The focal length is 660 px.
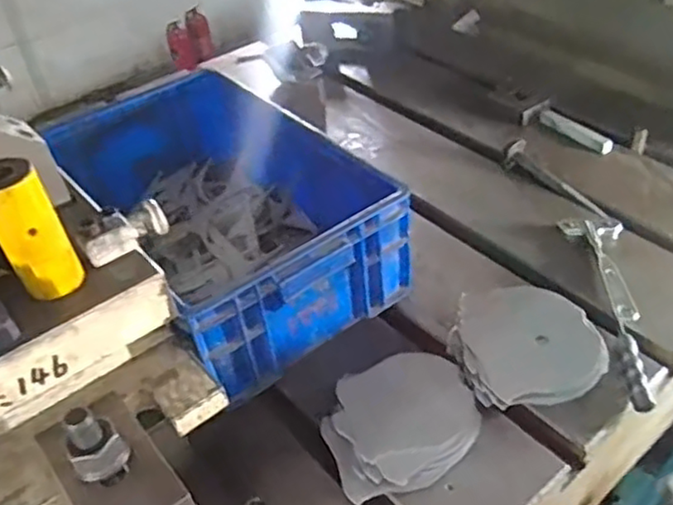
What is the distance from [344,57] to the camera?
1544 mm

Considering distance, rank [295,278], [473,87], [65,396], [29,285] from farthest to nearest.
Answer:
[473,87] → [295,278] → [65,396] → [29,285]

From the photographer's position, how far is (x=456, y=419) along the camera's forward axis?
2.391ft

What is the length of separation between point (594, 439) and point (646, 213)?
47.7 cm

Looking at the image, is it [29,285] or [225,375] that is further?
[225,375]

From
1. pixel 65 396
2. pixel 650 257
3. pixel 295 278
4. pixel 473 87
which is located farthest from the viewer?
pixel 473 87

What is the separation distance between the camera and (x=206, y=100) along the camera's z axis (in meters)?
1.110

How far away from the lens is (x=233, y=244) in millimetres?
960

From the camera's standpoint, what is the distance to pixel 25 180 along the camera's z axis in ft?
1.823

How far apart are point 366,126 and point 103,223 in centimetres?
74.2

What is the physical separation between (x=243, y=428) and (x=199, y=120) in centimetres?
55.8

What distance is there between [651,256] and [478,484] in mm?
499

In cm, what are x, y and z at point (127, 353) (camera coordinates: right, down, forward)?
(-21.8, 10.6, 70.1)

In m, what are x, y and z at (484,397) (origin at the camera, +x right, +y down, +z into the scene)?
(0.166, 0.162, 0.716)

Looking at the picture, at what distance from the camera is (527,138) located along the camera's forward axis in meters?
1.225

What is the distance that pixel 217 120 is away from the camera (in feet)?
3.707

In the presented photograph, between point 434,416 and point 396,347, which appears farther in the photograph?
point 396,347

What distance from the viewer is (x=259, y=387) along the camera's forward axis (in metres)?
0.789

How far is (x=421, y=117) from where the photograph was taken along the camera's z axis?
1289 mm

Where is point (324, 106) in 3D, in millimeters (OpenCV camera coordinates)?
(-23, -295, 1351)

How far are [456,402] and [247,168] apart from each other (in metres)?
0.514

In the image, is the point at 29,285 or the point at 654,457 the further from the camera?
the point at 654,457

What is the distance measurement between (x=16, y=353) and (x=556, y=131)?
0.983m
